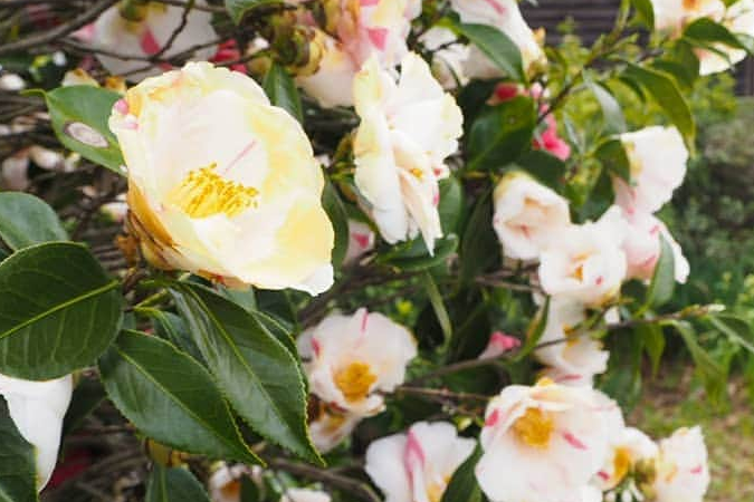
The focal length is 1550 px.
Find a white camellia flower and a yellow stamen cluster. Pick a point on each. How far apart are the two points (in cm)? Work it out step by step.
White camellia flower: at (223, 180), depth ~ 53.9 cm
Yellow stamen cluster: at (212, 194), depth ~ 53.5 cm
Offset in the image plane ~ 0.6 cm
Depth offset = 53.9 - 53.5 = 0.4 cm
Distance = sqrt(offset in the image plane**2 + depth offset**2) = sqrt(0.6**2 + 0.4**2) = 0.7 cm
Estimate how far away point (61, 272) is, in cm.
51.2
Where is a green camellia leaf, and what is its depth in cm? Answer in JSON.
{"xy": [249, 366], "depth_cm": 54.9}
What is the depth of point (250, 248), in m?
0.532
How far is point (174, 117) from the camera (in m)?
0.531
